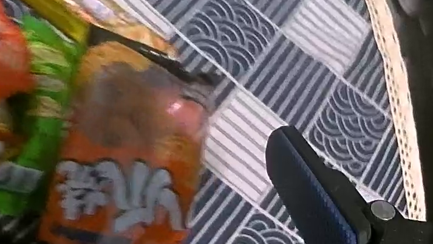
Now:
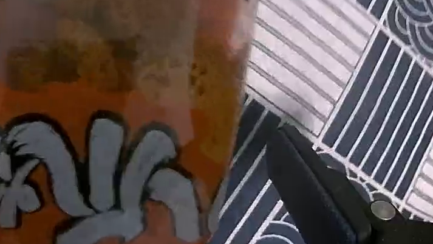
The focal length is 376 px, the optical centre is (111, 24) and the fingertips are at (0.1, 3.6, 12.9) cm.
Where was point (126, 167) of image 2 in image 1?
[148, 185]
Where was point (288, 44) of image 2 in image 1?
[240, 146]
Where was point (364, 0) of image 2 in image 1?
[293, 123]
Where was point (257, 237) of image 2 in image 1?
out of view
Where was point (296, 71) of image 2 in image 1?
[244, 163]
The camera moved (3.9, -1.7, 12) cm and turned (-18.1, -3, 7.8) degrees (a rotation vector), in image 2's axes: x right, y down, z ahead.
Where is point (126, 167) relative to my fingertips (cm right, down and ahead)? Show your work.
Match in image 1: (148, 185)
Lens distortion: too large to triangulate
Estimated depth ≈ 9.1 cm
Right of the camera ≈ 0.4 cm
Down from the camera ≈ 3.6 cm
Offset = (right, down, depth) - fingertips = (0.4, 3.6, 9.1) - (0.1, 3.6, 12.9) = (0.3, 0.0, -3.8) cm
Would the fingertips close on that exact spot? maybe
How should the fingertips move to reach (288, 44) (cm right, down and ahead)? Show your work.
Match in image 1: (240, 146)
Lens distortion: too large to triangulate
Estimated depth ≈ 16.6 cm
Right of the camera ≈ 8.5 cm
Down from the camera ≈ 1.0 cm
Offset = (right, down, depth) - fingertips = (8.5, 1.0, 16.6) - (0.1, 3.6, 12.9) = (8.4, -2.6, 3.7) cm
Would the fingertips close on that exact spot? no
